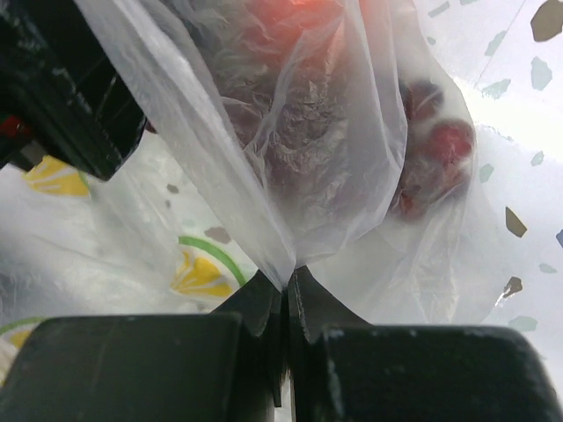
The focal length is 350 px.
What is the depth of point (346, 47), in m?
0.187
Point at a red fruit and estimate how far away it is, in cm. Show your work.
Position in the image: (450, 142)
Endpoints: (438, 161), (465, 121)
Size in pixels = sqrt((465 - 438)^2 + (161 - 121)^2) = 48 px
Actual size ≈ 2.4 cm
Distance = focal length * actual size / size in pixels = 350 * 2.4 / 48 = 17.5 cm
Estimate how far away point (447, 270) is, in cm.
20.6
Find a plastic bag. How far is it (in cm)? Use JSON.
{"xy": [288, 135], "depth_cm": 20.2}
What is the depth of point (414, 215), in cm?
20.2
